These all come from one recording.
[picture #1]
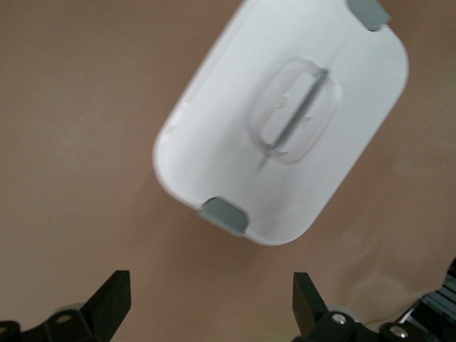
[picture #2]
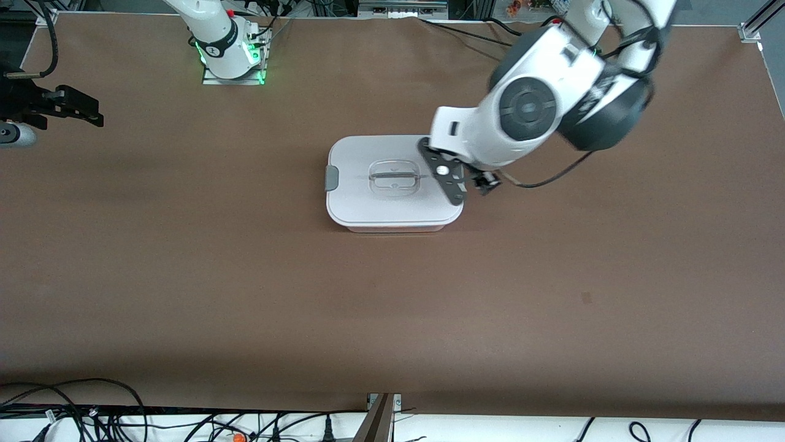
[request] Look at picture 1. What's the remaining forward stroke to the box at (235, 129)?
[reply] 0.169 m
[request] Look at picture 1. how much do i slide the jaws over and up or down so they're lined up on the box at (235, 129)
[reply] Right by 0.016 m and up by 0.100 m
